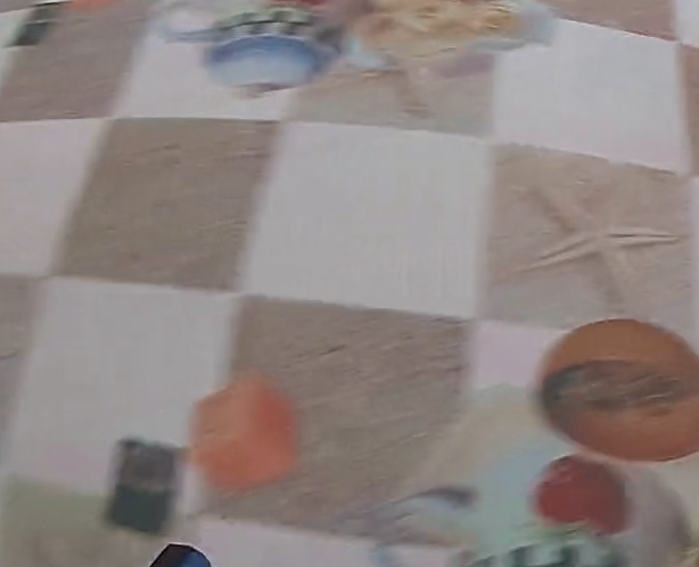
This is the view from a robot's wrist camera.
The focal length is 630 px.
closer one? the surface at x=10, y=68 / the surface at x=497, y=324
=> surface at x=497, y=324
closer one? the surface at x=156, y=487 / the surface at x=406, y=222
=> surface at x=156, y=487
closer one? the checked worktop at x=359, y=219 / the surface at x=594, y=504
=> surface at x=594, y=504
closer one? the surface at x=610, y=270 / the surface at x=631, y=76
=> surface at x=610, y=270
